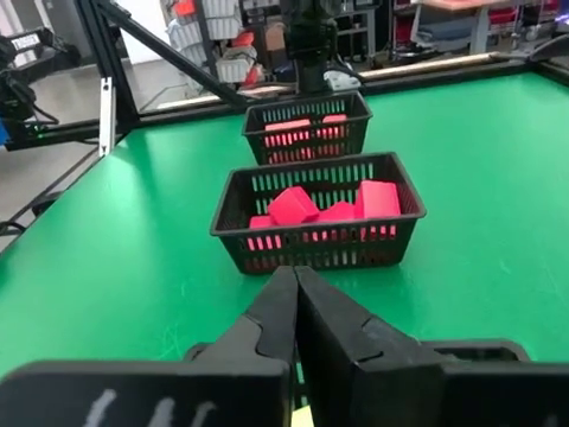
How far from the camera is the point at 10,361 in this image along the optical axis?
26.0cm

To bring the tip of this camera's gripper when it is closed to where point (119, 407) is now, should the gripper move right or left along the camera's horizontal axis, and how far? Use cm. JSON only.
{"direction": "left", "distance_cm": 1.7}

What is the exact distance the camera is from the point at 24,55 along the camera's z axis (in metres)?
0.70

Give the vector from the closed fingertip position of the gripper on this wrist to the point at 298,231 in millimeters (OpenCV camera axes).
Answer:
(7, -6, 157)

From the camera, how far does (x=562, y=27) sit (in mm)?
3097

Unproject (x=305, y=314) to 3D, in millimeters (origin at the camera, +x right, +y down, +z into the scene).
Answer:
(4, 22, 84)

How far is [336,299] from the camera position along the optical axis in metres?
0.08

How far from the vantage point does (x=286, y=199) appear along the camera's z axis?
32.3 cm

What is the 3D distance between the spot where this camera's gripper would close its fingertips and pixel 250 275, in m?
0.20

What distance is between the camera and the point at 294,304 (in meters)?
0.08

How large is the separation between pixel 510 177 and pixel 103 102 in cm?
60.8

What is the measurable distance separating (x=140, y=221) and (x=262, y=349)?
379mm

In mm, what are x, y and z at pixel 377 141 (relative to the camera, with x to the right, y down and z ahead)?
(117, -91, 499)

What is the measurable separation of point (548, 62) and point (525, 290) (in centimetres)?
51.2

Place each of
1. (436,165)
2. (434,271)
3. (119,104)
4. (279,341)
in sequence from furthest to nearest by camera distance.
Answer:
(119,104) → (436,165) → (434,271) → (279,341)

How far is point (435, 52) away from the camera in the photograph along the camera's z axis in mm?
3188

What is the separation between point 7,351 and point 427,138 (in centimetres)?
48.0

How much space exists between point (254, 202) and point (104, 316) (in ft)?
0.53

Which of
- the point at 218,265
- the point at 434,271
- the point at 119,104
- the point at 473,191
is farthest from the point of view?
the point at 119,104

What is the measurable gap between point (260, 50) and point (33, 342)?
12.040 ft

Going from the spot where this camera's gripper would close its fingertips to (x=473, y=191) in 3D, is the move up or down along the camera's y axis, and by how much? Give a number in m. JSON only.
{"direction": "up", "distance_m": 0.039}

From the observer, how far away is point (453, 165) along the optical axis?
0.42 m

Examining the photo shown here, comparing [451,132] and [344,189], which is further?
[451,132]

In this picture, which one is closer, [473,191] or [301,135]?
[473,191]

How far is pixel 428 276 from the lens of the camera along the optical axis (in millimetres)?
287

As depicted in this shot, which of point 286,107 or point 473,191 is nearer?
point 473,191

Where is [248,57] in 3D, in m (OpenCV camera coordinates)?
(-0.257, -1.090, 2.673)
